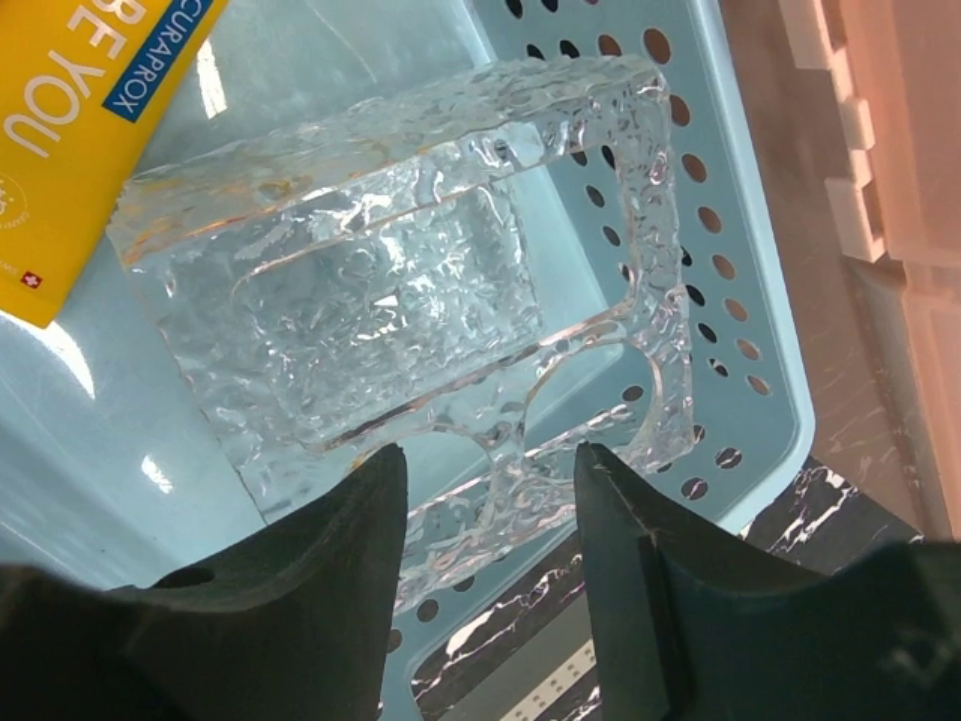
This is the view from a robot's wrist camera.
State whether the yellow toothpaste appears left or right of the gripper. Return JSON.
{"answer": "left"}

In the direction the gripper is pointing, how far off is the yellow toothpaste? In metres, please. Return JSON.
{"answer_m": 0.041}

